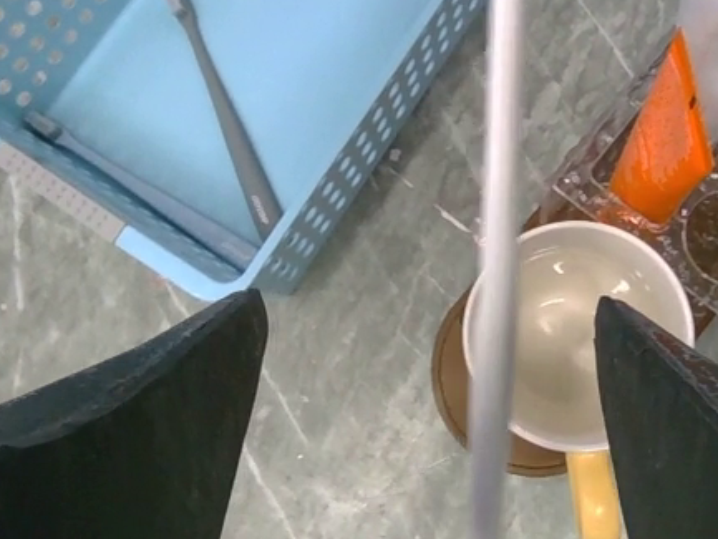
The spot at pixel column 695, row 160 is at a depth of 0.206 m.
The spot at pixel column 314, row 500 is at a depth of 0.383 m.
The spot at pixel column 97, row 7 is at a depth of 0.437 m.
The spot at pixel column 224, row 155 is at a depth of 0.424 m.
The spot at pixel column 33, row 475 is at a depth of 0.076 m.
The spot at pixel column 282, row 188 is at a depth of 0.413 m.
